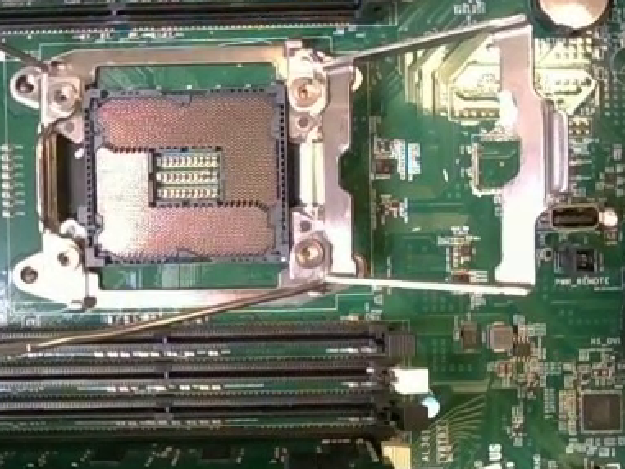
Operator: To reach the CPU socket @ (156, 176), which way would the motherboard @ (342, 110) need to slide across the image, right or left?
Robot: left
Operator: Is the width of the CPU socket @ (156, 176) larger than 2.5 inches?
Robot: Yep
